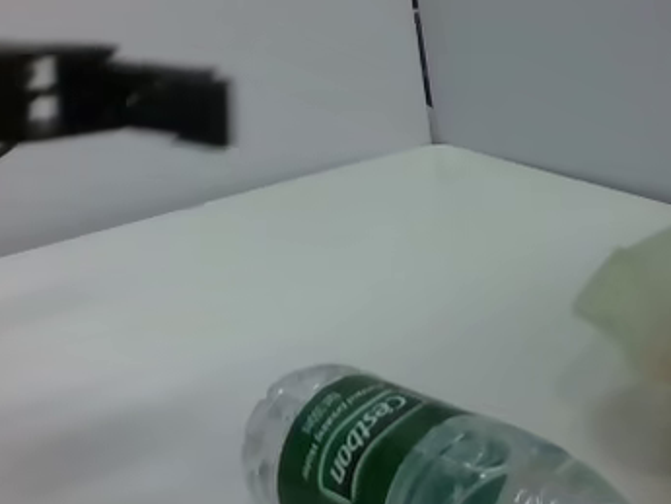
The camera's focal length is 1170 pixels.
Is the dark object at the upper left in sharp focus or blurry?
Blurry
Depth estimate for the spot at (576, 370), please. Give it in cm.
51.1 cm.
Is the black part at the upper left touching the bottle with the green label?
No
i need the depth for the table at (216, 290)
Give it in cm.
69.0 cm.
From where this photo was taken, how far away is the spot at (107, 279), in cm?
74.3 cm.
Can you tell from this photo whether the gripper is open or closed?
No, it isn't clear
